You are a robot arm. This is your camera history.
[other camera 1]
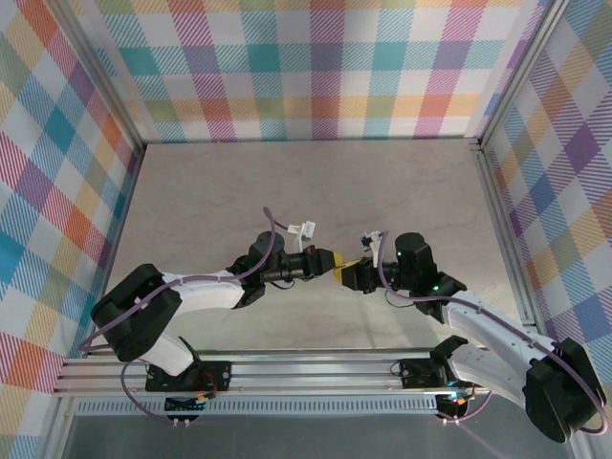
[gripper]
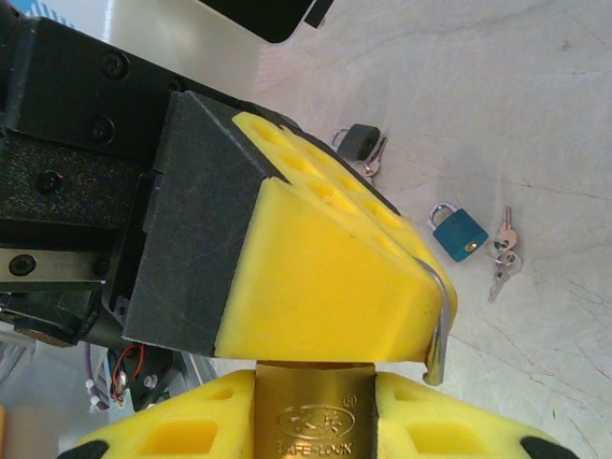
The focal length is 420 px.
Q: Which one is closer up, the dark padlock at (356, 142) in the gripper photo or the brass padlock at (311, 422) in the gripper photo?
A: The brass padlock
